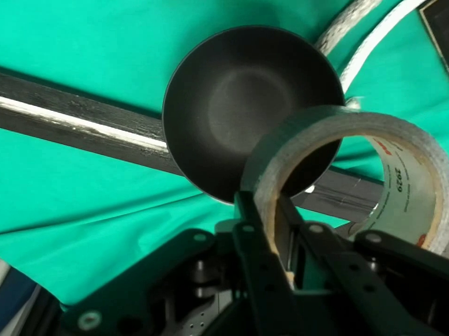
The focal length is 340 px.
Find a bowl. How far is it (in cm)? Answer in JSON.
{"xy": [245, 93], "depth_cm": 36.2}
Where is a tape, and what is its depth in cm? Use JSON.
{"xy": [409, 187], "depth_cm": 18.1}
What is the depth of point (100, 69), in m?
0.36
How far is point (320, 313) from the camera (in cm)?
8.9
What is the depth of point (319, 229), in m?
0.13
